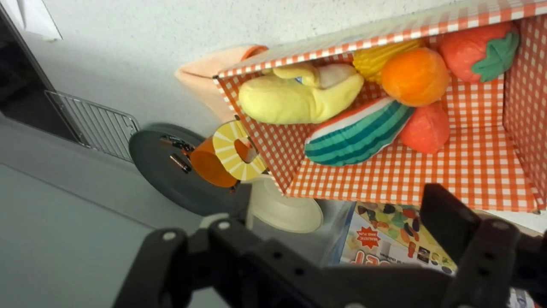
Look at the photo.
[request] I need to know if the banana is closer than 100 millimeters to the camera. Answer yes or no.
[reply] no
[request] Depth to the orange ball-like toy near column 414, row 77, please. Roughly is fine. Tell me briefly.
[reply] Roughly 257 millimeters.
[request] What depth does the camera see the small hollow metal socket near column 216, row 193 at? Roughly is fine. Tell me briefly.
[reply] I don't see any small hollow metal socket in this image.
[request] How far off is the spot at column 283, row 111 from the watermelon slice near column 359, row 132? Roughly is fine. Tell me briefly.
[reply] Straight line: 77 millimeters.
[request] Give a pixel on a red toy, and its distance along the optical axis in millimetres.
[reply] column 426, row 128, 312 millimeters
